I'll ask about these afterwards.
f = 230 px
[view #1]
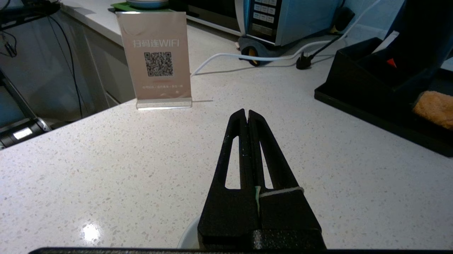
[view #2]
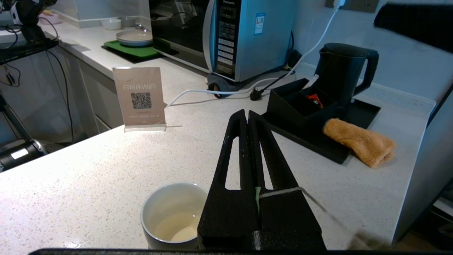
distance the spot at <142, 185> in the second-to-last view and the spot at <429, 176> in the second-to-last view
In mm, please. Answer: My estimate is 394mm.
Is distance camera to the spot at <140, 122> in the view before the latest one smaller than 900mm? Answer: yes
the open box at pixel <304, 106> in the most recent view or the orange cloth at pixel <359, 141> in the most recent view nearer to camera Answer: That's the orange cloth.
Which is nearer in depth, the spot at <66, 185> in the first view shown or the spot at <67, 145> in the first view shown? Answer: Looks like the spot at <66, 185> in the first view shown.
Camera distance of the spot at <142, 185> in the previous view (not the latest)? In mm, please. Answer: 293mm, roughly.
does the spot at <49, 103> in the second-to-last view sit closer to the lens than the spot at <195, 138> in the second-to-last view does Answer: no
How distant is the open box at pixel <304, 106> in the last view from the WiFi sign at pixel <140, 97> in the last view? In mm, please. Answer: Approximately 417mm.
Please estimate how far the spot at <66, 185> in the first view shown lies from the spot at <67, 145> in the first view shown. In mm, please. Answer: Approximately 79mm.
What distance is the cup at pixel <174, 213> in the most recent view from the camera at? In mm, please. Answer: Roughly 316mm.
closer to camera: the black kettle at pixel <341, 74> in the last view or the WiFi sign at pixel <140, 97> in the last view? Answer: The WiFi sign, I think.
